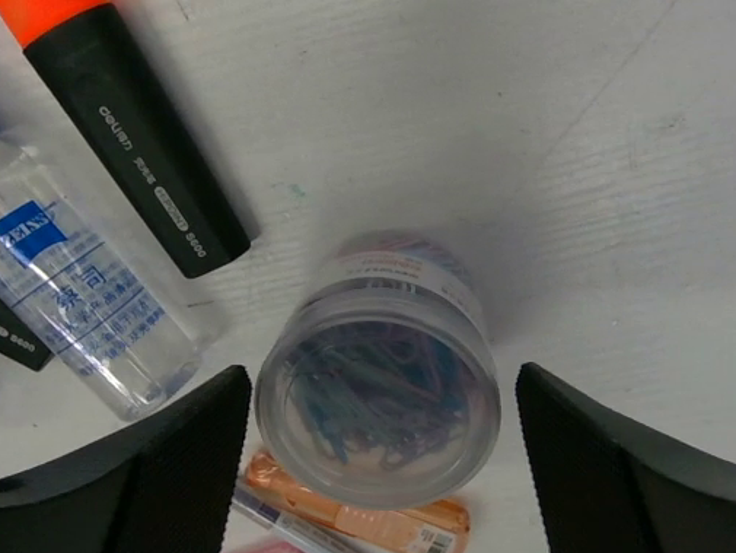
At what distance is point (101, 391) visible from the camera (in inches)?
6.76

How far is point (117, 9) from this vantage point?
5.95 inches

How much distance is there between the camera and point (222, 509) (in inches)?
4.88

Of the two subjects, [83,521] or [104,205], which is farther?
[104,205]

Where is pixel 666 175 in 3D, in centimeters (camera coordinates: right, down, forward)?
(8.4, -2.8, 15.8)

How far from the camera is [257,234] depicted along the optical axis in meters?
0.18

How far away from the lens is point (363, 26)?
152 mm

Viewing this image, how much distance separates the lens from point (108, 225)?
0.583 feet

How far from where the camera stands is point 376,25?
15.1cm

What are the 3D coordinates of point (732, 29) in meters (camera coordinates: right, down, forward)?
(0.092, -0.062, 0.142)

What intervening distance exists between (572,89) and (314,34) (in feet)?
0.23

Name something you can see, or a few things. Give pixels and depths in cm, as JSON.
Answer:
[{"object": "blue-capped bottle", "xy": [57, 289], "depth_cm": 16.2}, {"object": "orange-capped highlighter", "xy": [115, 99], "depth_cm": 15.2}]

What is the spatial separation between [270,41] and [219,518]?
4.72 inches

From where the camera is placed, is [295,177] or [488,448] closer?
[488,448]

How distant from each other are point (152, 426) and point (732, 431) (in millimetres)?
185

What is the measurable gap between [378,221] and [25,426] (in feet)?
0.53

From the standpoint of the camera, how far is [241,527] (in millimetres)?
229
